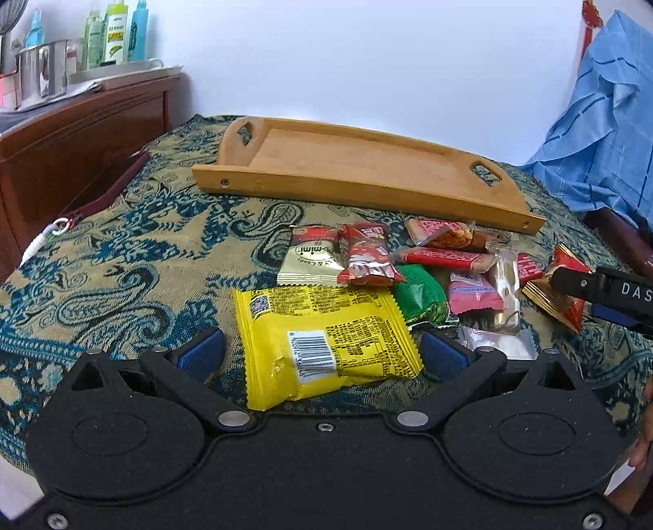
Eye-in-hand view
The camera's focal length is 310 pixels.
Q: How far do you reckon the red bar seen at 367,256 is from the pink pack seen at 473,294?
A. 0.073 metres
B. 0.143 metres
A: A.
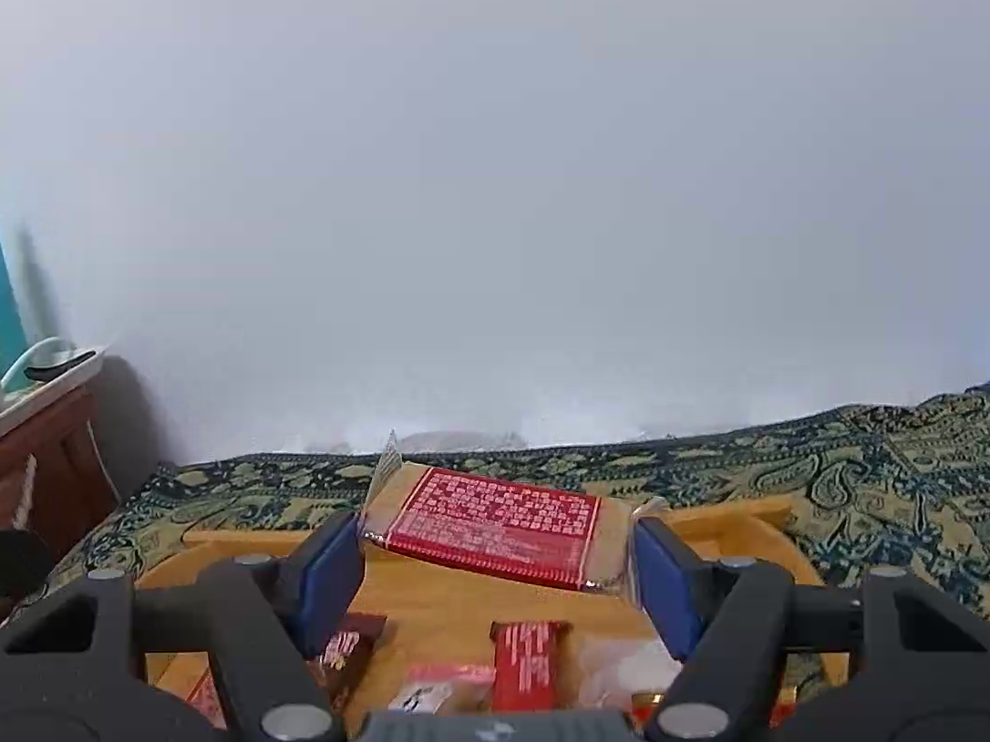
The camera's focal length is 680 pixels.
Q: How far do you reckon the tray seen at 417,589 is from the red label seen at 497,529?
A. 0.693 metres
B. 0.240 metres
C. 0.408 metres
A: B.
